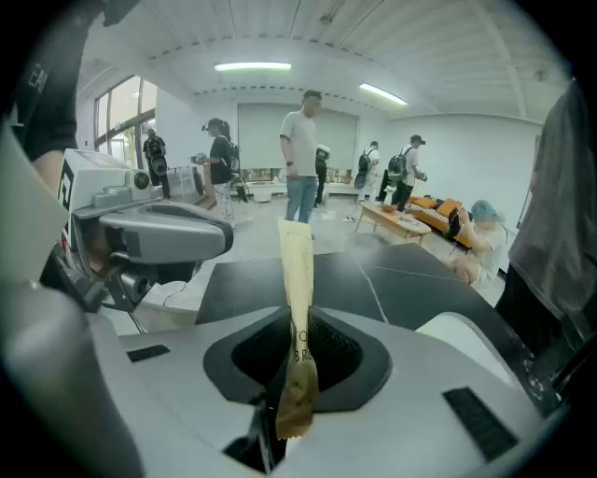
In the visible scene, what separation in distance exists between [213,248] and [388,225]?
1678 mm

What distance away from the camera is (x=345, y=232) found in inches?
81.88

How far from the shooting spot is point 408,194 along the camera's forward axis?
1.941m

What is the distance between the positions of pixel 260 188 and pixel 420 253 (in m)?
3.826

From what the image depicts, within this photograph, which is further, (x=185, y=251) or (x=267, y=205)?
(x=267, y=205)

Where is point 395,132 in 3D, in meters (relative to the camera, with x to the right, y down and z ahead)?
(2.736, -3.082, 3.023)

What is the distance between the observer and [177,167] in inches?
94.60

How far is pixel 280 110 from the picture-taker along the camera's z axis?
9.454ft

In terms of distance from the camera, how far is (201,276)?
119.1 cm

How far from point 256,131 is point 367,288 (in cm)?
427.1

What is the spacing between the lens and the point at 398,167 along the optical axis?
185.9cm

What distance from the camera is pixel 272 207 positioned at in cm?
302.2

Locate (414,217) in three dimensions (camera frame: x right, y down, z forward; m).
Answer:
(2.487, -0.453, 2.554)

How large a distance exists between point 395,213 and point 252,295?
6.210 ft

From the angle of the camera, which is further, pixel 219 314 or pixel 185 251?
pixel 219 314

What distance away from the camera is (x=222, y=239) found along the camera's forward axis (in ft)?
0.308

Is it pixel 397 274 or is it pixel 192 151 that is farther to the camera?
pixel 192 151
